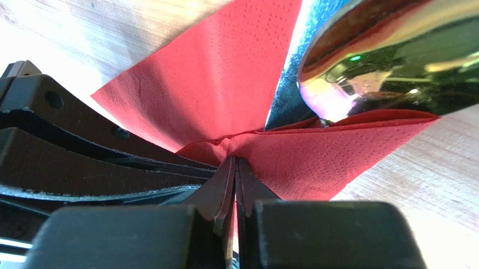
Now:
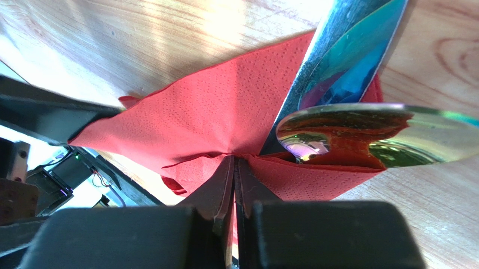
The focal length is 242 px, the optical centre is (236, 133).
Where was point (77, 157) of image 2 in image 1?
hidden
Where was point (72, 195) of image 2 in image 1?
hidden
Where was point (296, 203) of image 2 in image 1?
on the gripper
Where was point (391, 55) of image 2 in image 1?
out of view
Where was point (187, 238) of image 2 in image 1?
on the gripper
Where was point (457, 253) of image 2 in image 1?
out of view
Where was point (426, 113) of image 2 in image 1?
out of view
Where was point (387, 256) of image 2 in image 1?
on the gripper
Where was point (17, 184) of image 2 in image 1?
out of view
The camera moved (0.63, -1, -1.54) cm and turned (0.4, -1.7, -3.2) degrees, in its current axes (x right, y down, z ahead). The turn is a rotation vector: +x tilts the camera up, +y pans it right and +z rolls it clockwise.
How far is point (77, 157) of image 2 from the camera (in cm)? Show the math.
Same point in image 1: hidden, so can't triangulate
Depth by eye ≈ 50.8 cm
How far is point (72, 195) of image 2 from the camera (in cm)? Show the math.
Same point in image 1: hidden, so can't triangulate
Depth by eye ≈ 49.1 cm
